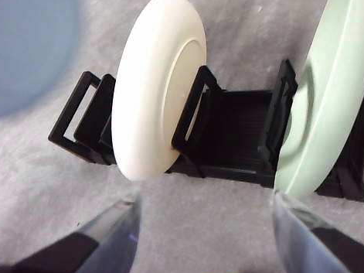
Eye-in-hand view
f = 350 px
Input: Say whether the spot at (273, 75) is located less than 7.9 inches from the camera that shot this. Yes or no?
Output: No.
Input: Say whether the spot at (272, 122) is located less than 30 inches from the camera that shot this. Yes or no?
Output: Yes.
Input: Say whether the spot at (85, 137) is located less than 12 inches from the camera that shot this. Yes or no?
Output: No.
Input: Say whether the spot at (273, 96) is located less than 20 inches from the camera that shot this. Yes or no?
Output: Yes.
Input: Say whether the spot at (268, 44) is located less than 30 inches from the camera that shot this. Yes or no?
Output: Yes.
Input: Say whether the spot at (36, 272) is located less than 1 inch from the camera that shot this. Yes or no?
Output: No.
